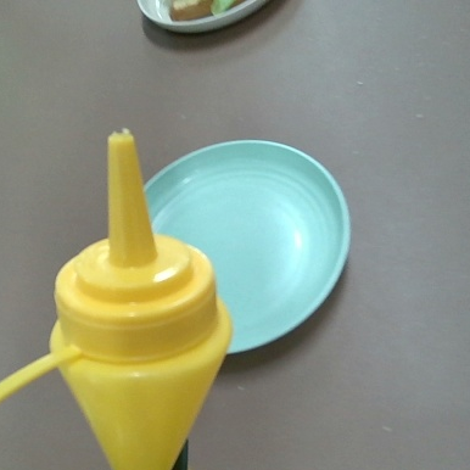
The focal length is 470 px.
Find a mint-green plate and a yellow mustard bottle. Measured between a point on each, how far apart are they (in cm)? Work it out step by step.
Mint-green plate: at (256, 203), depth ≈ 40.9 cm
Yellow mustard bottle: at (145, 319), depth ≈ 9.6 cm
Offset in the image plane ≈ 10.7 cm
Depth offset = 40.9 − 9.6 = 31.3 cm
Straight-line distance = √(offset in the image plane² + depth offset²) = √(10.7² + 31.3²) = 33.1 cm
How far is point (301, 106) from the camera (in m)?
0.45
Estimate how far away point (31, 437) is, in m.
0.39
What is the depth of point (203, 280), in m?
0.10
